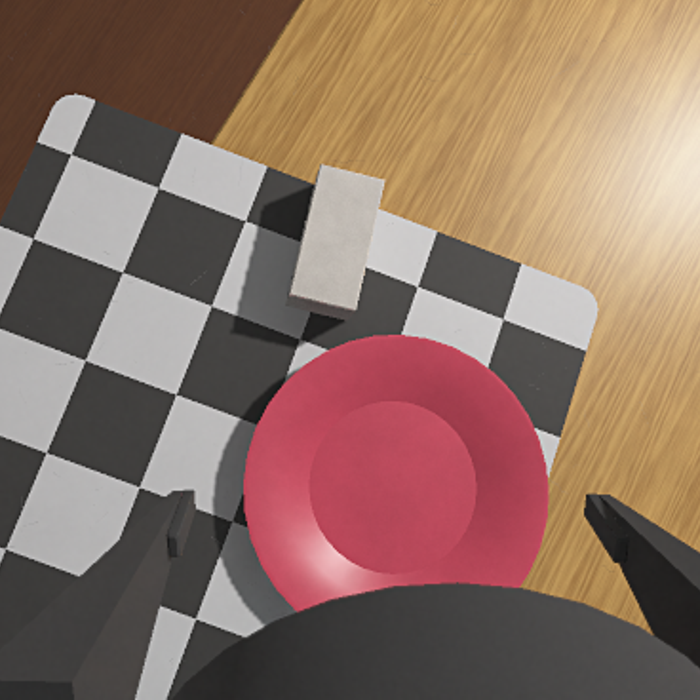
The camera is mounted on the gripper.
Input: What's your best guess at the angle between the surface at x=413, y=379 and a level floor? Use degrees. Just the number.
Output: 22
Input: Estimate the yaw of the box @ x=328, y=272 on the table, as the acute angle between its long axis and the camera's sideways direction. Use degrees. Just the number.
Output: 77
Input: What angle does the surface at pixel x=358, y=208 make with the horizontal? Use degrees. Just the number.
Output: 0
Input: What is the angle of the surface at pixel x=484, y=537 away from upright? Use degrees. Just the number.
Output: 67
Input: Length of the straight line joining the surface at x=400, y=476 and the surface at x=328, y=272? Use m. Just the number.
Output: 0.130
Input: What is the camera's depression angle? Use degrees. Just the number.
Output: 79
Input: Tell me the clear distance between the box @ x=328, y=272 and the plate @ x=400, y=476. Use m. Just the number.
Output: 0.015
